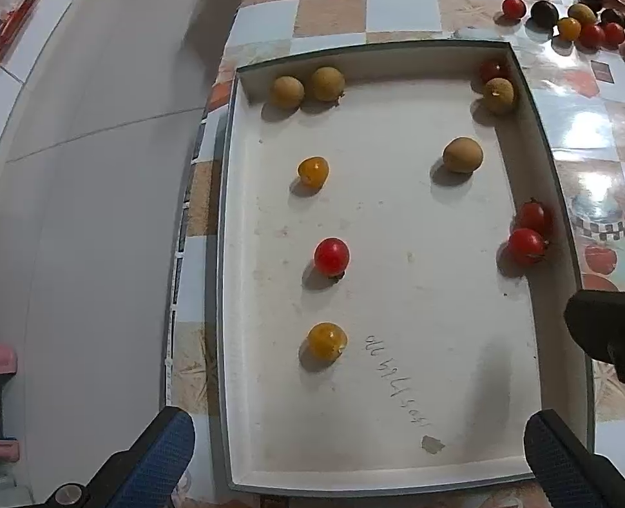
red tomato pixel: (332,254)
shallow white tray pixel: (386,474)
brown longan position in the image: (461,154)
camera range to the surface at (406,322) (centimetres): 23
